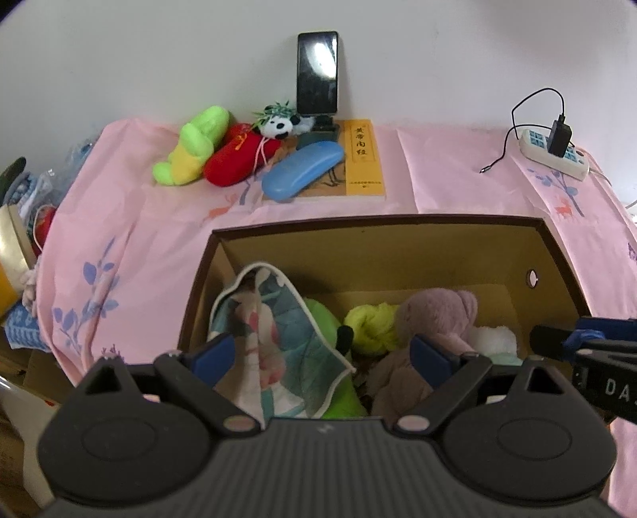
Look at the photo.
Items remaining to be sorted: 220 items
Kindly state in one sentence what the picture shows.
The picture shows a robotic gripper in front of an open box of soft toys on a surface covered with a pink cloth, with various small items arranged behind the box.
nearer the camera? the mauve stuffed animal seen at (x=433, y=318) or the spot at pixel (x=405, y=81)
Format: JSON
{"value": "mauve stuffed animal seen at (x=433, y=318)"}
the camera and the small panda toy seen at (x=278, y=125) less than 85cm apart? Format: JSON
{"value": true}
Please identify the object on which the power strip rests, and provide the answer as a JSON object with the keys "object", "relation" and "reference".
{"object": "power strip", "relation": "on", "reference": "pink tablecloth"}
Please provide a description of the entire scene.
A surface draped with a pink, patterned cloth stands against a pale wall and holds plush toys, an upright phone, a blue rounded object, a yellow book and a power strip with a black plug. In front of these items is an open brown box containing several soft toys and a patterned cloth. Black gripper parts with blue pads occupy the lower part of the view.
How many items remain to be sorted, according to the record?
According to the record, 220 items remain to be sorted.
